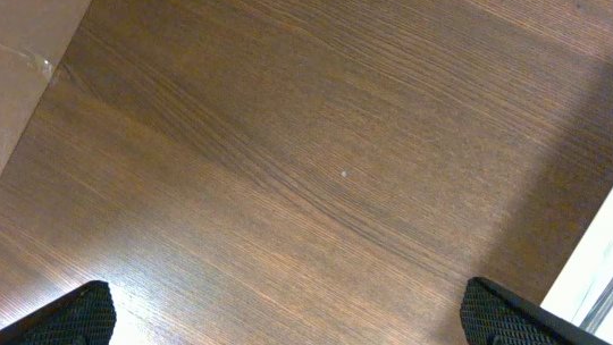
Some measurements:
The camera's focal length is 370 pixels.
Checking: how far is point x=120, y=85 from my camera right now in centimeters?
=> 42.4 cm
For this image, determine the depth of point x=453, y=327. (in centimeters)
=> 37.4 cm
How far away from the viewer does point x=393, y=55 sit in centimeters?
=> 39.6 cm
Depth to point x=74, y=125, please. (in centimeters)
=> 42.6 cm
